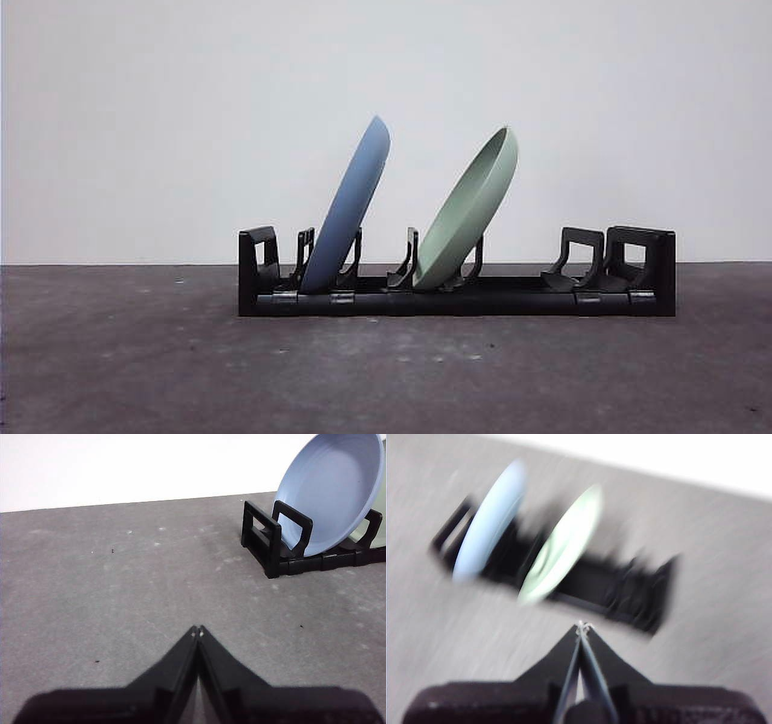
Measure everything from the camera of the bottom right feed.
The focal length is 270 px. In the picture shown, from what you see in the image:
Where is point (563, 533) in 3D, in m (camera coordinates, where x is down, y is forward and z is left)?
(-0.066, 0.398, 0.030)

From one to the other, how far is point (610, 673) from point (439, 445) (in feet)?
2.66

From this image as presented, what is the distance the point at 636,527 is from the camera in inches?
22.97

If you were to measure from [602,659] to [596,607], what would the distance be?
1.252ft

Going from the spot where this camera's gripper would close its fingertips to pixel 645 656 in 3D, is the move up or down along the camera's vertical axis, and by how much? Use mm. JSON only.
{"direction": "down", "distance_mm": 101}

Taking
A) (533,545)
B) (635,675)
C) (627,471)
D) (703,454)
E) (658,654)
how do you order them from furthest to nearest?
1. (627,471)
2. (703,454)
3. (533,545)
4. (658,654)
5. (635,675)

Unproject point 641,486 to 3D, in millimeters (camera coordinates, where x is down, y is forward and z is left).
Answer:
(-216, 642, -135)

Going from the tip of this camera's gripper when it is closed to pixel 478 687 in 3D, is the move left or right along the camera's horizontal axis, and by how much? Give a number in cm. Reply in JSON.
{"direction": "left", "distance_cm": 2.2}

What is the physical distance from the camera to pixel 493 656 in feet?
1.44

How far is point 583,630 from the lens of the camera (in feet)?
0.40

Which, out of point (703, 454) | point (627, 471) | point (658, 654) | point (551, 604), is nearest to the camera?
point (658, 654)

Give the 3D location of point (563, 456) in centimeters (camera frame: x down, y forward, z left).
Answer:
(-30.6, 68.7, 5.3)

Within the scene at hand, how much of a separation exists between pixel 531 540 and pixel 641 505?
0.844ft

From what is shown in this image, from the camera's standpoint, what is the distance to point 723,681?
425mm

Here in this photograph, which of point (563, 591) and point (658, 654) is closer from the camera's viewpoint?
point (658, 654)

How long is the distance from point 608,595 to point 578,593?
55 mm

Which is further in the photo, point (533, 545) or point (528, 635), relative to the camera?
point (533, 545)

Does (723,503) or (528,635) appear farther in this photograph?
(723,503)

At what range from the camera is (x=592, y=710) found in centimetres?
8.1

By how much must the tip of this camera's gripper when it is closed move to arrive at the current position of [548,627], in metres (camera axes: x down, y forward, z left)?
(0.059, 0.332, 0.061)

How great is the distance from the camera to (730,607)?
490mm

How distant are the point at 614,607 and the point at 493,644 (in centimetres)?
21.1

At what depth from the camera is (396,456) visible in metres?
0.68

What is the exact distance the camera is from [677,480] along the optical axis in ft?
2.13

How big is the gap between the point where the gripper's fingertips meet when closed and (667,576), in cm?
33.6

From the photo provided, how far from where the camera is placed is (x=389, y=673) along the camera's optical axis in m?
0.42
